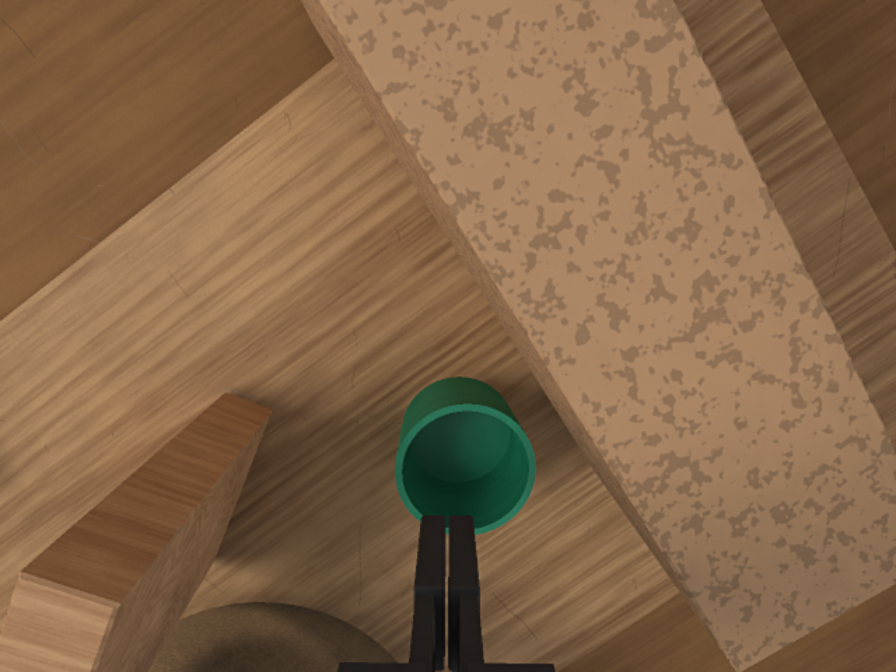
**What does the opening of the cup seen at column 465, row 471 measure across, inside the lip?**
0.046 m

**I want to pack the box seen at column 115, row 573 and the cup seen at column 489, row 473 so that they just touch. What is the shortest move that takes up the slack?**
0.053 m

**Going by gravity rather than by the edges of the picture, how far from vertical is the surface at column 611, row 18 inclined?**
90 deg

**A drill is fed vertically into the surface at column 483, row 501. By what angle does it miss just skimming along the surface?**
2 deg

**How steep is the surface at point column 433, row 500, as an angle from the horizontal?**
88 deg

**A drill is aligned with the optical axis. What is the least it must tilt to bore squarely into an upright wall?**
78 deg

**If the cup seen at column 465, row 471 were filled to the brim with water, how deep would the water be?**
0.036 m

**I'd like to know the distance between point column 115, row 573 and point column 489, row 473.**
0.148 m

